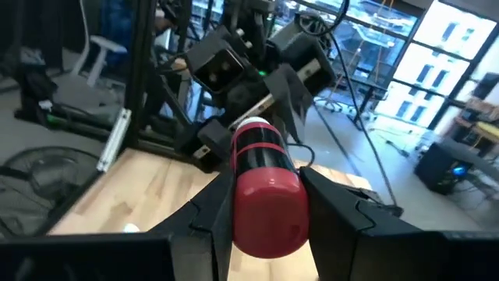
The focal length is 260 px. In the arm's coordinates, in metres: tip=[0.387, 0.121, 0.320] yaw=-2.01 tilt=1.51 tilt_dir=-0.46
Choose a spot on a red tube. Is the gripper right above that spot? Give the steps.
Red tube: at (265, 187)
Going straight down, the gripper lands at: (273, 181)
Gap right in the picture: about -0.008 m
Gap up in the picture: about -0.019 m
Picture right, in the arm's axes = (cos(yaw), sin(yaw)) = (cos(-2.01), sin(-2.01)) = (-0.425, -0.905)
Picture up, in the arm's axes = (-sin(yaw), cos(yaw)) = (0.905, -0.425)
Move = gap right * picture right + gap up * picture up = -0.008 * (-0.425, -0.905) + (-0.019) * (0.905, -0.425) = (-0.014, 0.015) m
Target = tip + move = (0.387, 0.121) + (-0.014, 0.015) = (0.373, 0.136) m
Distance to move = sqrt((-0.014)^2 + 0.015^2) = 0.021 m
Lined up (within 0.02 m)? 0.021 >= 0.02, so no
